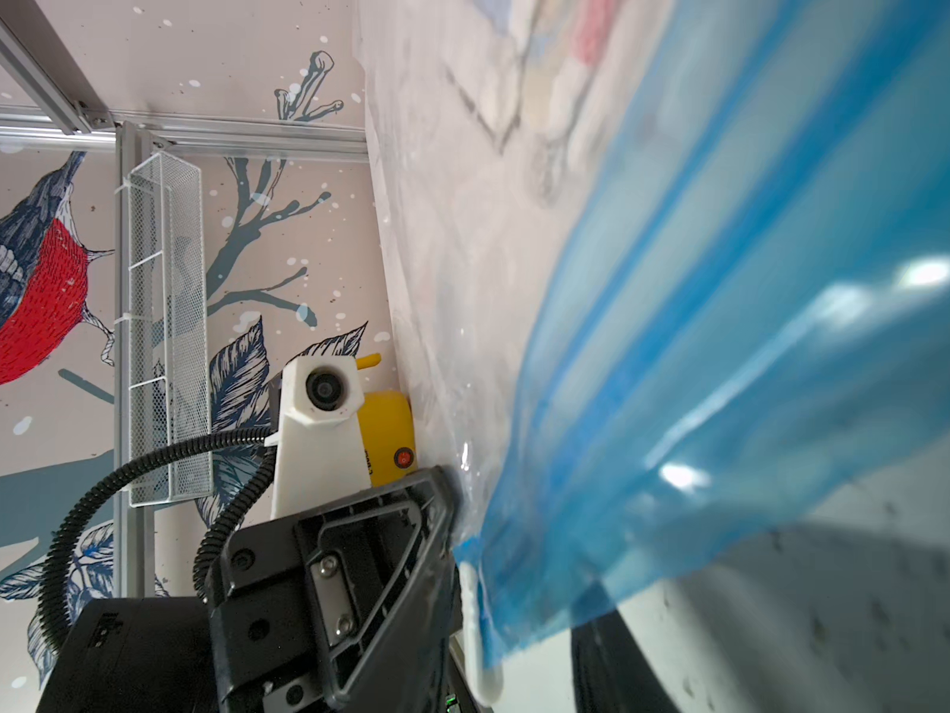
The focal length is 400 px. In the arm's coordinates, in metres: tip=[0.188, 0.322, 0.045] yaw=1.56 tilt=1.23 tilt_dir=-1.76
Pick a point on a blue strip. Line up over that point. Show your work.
Blue strip: pixel (909, 23)
Spot straight below the gripper: (633, 543)
Error right in the picture: about 0.039 m
Error up in the picture: about 0.095 m
Picture right, in the arm's axes = (cos(yaw), sin(yaw)) = (cos(1.56), sin(1.56)) = (0.011, 1.000)
Picture up, in the arm's axes = (-sin(yaw), cos(yaw)) = (-1.000, 0.011)
Move = error right * picture right + error up * picture up = 0.039 * (0.011, 1.000) + 0.095 * (-1.000, 0.011) = (-0.095, 0.040) m
Target = tip + move = (0.188, 0.322) + (-0.095, 0.040) = (0.093, 0.362) m
Length of the move = sqrt((-0.095)^2 + 0.040^2) = 0.103 m
Lined up already (within 0.02 m)? 0.103 >= 0.02, so no
